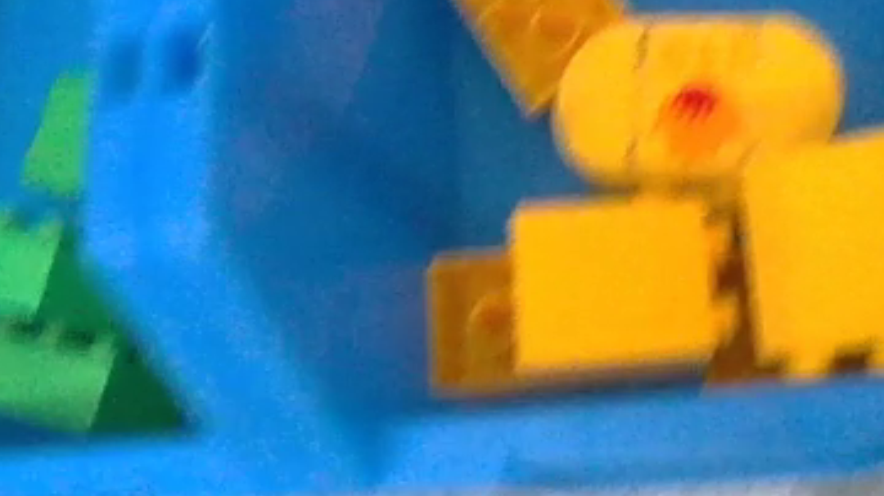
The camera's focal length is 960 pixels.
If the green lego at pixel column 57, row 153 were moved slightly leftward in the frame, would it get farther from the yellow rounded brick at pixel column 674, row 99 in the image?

Yes

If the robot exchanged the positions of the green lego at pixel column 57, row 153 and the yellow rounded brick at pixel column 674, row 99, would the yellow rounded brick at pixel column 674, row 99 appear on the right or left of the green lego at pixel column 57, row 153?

Left

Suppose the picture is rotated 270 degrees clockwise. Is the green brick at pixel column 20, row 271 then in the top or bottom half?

Bottom

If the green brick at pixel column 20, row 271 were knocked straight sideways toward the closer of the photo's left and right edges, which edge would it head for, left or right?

Left

